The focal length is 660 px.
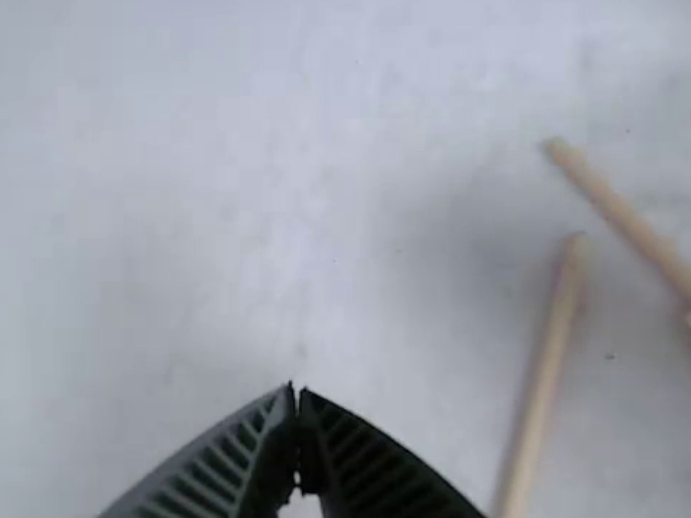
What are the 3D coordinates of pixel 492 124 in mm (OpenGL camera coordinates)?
(41, 37, -186)

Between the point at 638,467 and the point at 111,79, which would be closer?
the point at 638,467

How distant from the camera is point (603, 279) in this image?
0.16 meters

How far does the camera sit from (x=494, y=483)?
0.15 metres

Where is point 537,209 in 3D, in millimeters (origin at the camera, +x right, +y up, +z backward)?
(50, 13, -174)

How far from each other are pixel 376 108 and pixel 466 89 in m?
0.03

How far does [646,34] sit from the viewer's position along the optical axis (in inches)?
7.37

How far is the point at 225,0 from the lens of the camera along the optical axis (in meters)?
0.22

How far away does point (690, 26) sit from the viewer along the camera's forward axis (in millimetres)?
186

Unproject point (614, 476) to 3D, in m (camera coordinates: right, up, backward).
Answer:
(0.059, -0.048, -0.148)

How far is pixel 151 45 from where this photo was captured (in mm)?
219

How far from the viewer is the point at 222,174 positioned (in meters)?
0.20

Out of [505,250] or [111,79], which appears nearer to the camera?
[505,250]

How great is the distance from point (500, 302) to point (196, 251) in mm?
85

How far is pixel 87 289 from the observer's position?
190 mm

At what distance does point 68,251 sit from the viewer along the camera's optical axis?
0.20 metres

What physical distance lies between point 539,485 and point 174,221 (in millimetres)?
121

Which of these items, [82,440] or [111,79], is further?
[111,79]

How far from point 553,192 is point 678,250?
0.106 ft

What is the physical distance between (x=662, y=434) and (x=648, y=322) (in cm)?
2.6

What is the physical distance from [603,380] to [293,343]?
75mm
